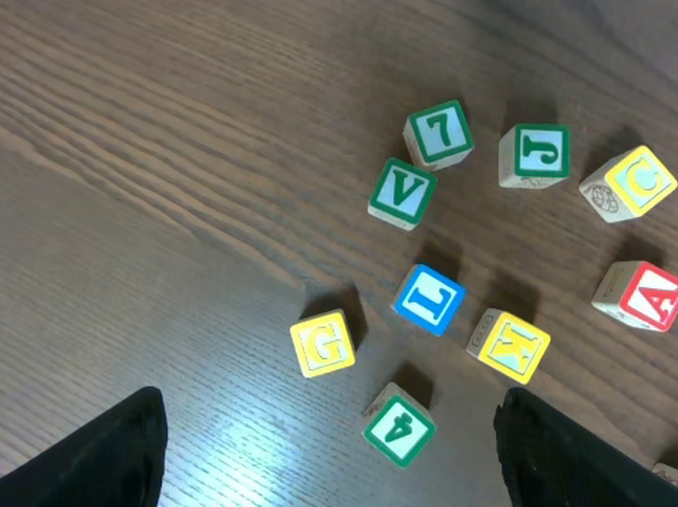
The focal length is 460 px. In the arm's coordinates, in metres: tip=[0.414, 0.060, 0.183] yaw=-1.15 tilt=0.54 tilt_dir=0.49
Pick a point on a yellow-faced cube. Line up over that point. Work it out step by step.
Yellow-faced cube: pixel (321, 341)
Spot straight below the gripper: (335, 338)
Gap right in the image ≈ -0.008 m
Gap up in the image ≈ -0.002 m
Image right, in the arm's axes = (cos(yaw), sin(yaw)) = (cos(-1.15), sin(-1.15)) = (0.408, -0.913)
Image up, in the arm's axes = (-sin(yaw), cos(yaw)) = (0.913, 0.408)
Move = gap right × image right + gap up × image up = -0.008 × (0.408, -0.913) + (-0.002) × (0.913, 0.408) = (-0.005, 0.006) m
Target = tip + move = (0.414, 0.060) + (-0.005, 0.006) = (0.409, 0.066) m
Distance to move = √((-0.005)² + 0.006²) = 0.008 m
Lined up before the move (within 0.02 m)? 0.008 < 0.02, so yes
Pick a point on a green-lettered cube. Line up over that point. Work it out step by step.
Green-lettered cube: pixel (401, 195)
Spot straight below the gripper: (335, 338)
Gap right in the image ≈ 0.036 m
Gap up in the image ≈ 0.079 m
Image right, in the arm's axes = (cos(yaw), sin(yaw)) = (cos(-1.15), sin(-1.15)) = (0.408, -0.913)
Image up, in the arm's axes = (-sin(yaw), cos(yaw)) = (0.913, 0.408)
Move = gap right × image right + gap up × image up = 0.036 × (0.408, -0.913) + 0.079 × (0.913, 0.408) = (0.087, -0.001) m
Target = tip + move = (0.414, 0.060) + (0.087, -0.001) = (0.501, 0.059) m
Distance to move = √(0.087² + (-0.001)²) = 0.087 m
Lined up before the move (within 0.02 m)? 0.087 ≥ 0.02, so no
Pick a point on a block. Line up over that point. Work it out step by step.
Block: pixel (631, 182)
Spot straight below the gripper: (335, 338)
Gap right in the image ≈ 0.161 m
Gap up in the image ≈ 0.087 m
Image right, in the arm's axes = (cos(yaw), sin(yaw)) = (cos(-1.15), sin(-1.15)) = (0.408, -0.913)
Image up, in the arm's axes = (-sin(yaw), cos(yaw)) = (0.913, 0.408)
Move = gap right × image right + gap up × image up = 0.161 × (0.408, -0.913) + 0.087 × (0.913, 0.408) = (0.145, -0.111) m
Target = tip + move = (0.414, 0.060) + (0.145, -0.111) = (0.559, -0.051) m
Distance to move = √(0.145² + (-0.111)²) = 0.183 m
Lined up before the move (within 0.02 m)? 0.183 ≥ 0.02, so no
